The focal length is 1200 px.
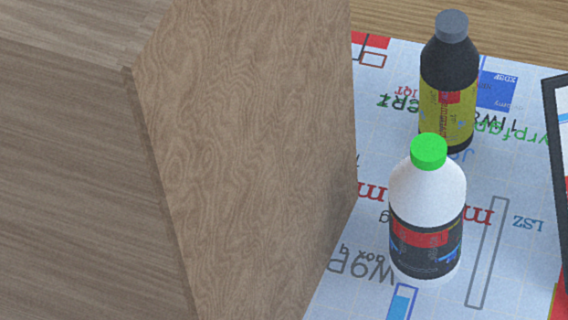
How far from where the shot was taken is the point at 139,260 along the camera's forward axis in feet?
2.523

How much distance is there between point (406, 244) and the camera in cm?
104.2

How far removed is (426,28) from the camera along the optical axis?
225.9 centimetres

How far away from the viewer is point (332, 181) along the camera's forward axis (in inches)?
41.22

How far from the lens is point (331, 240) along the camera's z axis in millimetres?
1104

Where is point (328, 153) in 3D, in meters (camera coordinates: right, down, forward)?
(0.037, -0.006, 1.006)

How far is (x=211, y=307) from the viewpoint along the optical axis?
2.724 feet

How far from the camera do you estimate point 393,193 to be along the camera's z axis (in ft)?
3.311

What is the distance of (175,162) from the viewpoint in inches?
27.38

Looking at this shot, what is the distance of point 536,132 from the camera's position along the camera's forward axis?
1187 mm
